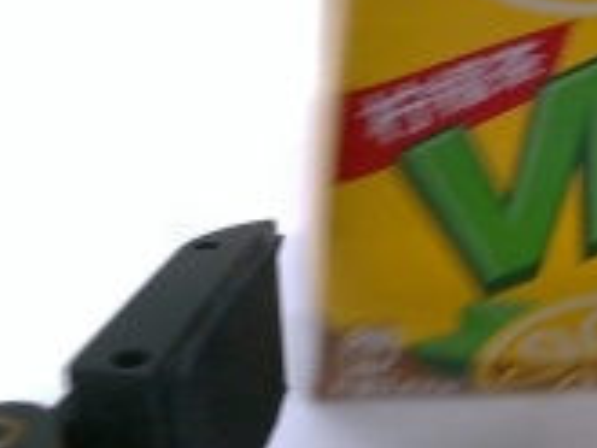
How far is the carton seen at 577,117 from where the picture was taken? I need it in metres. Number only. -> 0.076
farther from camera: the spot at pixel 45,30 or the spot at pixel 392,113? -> spot at pixel 45,30
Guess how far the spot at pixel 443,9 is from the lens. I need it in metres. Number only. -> 0.068
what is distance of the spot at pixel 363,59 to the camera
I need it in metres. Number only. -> 0.072
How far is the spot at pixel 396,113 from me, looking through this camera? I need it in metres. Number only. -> 0.077
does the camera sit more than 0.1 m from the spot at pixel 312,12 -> Yes
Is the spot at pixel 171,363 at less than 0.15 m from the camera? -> Yes
